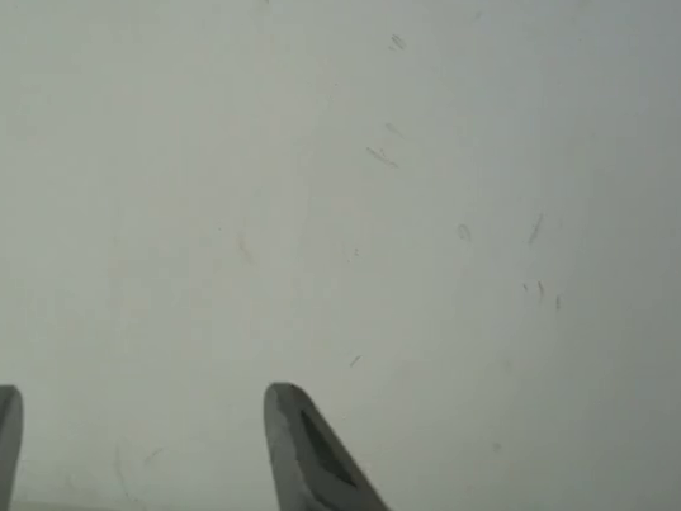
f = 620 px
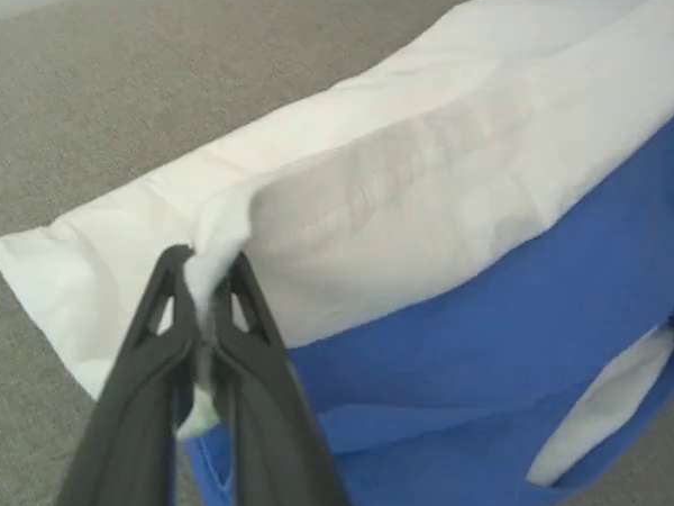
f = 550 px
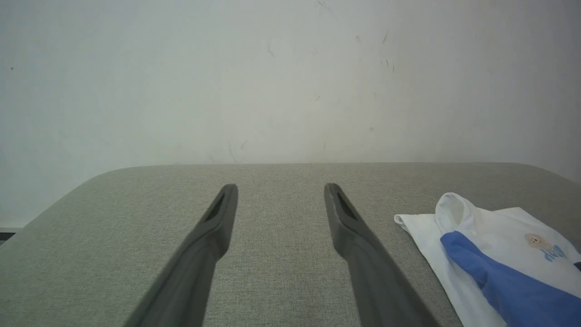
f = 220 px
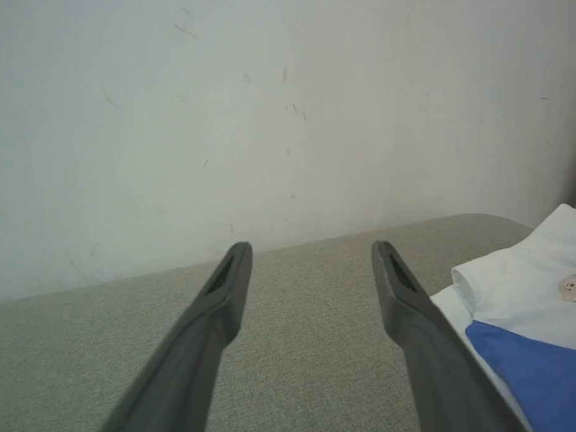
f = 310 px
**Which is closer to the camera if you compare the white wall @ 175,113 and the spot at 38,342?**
spot at 38,342

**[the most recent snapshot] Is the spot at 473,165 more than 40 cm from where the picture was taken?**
Yes.

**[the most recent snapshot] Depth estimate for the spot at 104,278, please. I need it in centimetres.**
56.8

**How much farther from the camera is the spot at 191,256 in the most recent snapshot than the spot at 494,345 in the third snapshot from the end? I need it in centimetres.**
36.8

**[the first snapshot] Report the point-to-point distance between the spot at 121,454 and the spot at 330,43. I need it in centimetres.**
45.4

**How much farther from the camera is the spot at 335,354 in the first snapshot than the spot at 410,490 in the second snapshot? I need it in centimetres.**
43.9

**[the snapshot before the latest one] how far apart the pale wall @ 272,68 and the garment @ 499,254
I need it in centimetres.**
50.5

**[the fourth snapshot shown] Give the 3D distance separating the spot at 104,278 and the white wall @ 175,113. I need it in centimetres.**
31.2

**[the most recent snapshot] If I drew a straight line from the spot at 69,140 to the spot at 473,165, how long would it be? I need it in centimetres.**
80.9

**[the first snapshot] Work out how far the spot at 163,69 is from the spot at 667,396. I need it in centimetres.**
57.5

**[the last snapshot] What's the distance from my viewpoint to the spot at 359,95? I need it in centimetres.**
55.5

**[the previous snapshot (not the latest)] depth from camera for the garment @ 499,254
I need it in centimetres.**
21.4

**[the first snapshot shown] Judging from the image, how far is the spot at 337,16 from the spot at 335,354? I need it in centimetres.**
30.9

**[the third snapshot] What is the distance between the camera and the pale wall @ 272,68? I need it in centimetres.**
52.6

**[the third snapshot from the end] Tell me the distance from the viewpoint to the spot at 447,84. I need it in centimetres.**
28.5

